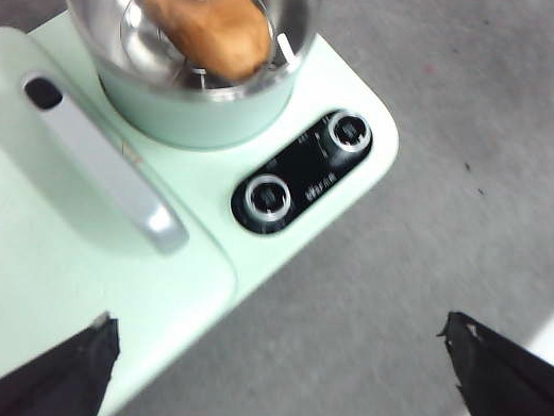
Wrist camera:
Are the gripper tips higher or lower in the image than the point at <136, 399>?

The gripper tips are higher in the image.

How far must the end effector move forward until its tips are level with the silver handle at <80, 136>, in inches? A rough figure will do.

7 inches or so.

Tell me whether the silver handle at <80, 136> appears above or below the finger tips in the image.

In the image, the silver handle at <80, 136> is above the finger tips.

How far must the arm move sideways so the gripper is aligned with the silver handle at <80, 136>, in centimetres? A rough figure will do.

Best guess: 12 centimetres left.

